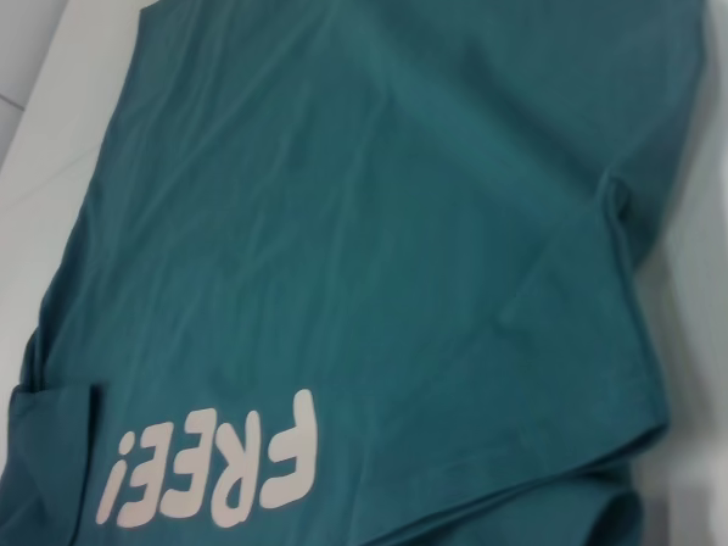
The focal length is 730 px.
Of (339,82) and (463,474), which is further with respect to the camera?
(339,82)

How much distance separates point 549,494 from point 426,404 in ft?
0.196

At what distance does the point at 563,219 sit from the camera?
9.98 inches

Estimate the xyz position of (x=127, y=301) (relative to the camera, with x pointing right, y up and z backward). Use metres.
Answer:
(-0.157, -0.019, -0.492)

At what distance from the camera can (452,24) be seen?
1.164 ft

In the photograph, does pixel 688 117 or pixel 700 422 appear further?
pixel 688 117

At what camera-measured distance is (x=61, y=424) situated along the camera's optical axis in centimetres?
46.4

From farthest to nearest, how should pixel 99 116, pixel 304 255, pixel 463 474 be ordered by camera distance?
pixel 99 116 → pixel 304 255 → pixel 463 474

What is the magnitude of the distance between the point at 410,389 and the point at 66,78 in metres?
0.774

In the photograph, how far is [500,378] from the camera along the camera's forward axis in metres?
0.244

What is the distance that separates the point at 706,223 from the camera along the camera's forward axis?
0.222m

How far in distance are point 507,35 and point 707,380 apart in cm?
17.9

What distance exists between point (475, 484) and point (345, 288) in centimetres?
12.4

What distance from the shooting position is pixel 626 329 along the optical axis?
0.221m

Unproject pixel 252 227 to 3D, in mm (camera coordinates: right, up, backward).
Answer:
(-63, 26, -415)

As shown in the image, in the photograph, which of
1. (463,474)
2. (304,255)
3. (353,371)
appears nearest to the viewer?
(463,474)

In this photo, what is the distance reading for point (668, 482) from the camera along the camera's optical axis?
200 millimetres

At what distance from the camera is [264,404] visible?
33.7 centimetres

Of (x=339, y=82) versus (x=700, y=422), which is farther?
(x=339, y=82)

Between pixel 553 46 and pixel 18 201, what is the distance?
2.257 ft

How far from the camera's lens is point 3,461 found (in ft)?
1.771

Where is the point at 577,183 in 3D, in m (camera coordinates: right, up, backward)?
(0.074, 0.031, -0.256)

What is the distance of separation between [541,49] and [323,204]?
0.423ft
